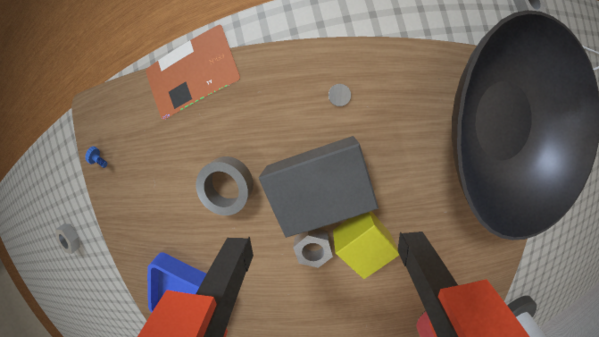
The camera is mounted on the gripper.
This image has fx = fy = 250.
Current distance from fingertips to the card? Roughly 17.8 cm
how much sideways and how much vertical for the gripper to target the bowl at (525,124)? 20.9 cm to the right, 6.4 cm up
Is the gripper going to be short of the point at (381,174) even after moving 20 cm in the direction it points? No
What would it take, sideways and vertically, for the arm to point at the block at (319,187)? 0.3 cm to the left, 1.5 cm up
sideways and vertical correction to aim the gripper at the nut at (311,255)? 1.3 cm to the left, 6.5 cm down
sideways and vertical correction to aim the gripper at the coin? 1.4 cm to the right, 7.9 cm up
